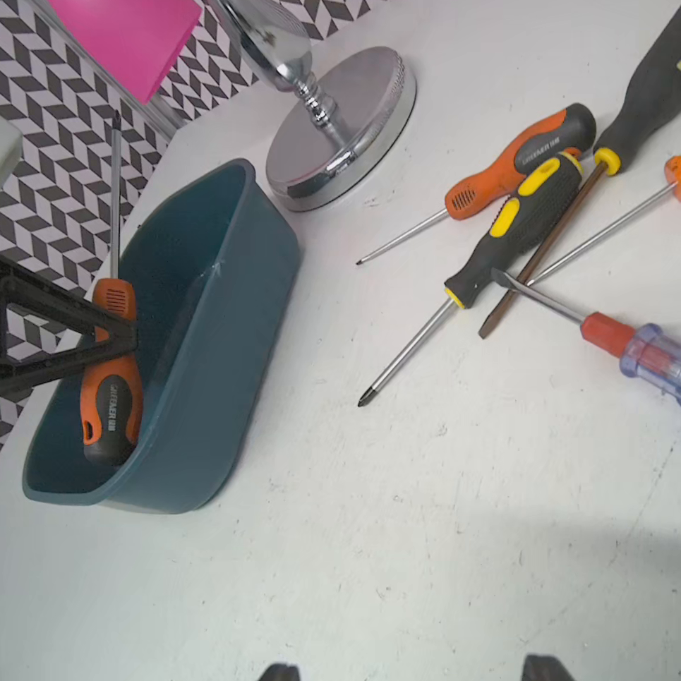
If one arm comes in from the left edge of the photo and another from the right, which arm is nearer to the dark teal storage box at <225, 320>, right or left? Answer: left
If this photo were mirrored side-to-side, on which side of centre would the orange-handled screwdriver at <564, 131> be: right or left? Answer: left
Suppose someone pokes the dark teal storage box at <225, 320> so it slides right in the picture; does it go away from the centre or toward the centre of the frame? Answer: toward the centre
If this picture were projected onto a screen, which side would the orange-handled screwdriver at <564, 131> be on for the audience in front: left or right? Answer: right
